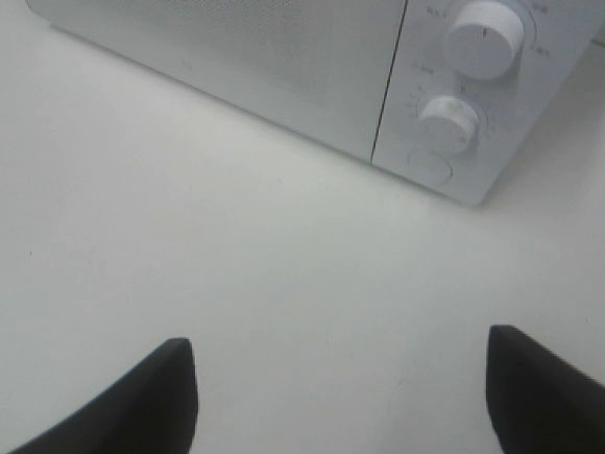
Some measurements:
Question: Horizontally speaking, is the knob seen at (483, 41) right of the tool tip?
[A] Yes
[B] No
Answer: A

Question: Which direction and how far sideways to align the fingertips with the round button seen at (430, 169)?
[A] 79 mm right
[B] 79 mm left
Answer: A

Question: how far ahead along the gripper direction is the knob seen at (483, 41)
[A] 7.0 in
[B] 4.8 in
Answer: A

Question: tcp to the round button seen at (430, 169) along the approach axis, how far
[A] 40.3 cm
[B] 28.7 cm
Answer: B

